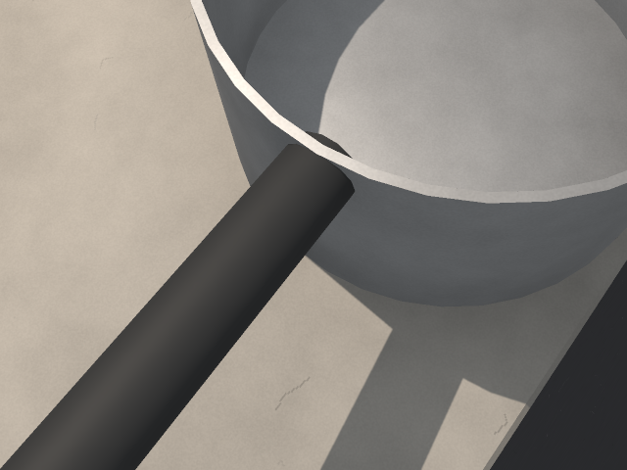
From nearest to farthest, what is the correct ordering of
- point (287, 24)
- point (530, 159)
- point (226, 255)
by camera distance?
1. point (226, 255)
2. point (530, 159)
3. point (287, 24)

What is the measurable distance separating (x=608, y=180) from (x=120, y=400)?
125 millimetres

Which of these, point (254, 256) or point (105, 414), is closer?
point (105, 414)

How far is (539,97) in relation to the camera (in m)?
0.307

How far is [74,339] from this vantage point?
28.0 cm

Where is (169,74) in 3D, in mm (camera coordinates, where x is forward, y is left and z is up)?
(321, 58, 65)

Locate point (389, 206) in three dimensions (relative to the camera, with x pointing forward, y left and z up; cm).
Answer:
(20.6, -2.0, 0.8)

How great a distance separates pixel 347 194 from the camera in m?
0.203

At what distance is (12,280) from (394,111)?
0.157 meters

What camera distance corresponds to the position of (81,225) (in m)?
0.297

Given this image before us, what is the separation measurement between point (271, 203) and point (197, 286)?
2.8 centimetres

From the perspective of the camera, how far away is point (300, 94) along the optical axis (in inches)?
12.23

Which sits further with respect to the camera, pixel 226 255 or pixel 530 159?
pixel 530 159

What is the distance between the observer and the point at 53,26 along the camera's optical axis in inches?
13.04

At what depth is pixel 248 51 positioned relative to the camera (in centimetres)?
31.4

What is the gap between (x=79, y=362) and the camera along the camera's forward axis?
277 millimetres

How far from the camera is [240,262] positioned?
18.1cm

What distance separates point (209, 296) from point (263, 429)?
0.104 metres

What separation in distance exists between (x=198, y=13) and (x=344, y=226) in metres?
0.074

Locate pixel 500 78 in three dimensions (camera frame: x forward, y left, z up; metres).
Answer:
(0.311, -0.073, 0.061)

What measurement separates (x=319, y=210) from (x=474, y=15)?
0.165 m

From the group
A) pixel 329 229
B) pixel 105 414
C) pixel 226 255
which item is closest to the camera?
pixel 105 414

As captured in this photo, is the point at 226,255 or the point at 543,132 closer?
the point at 226,255
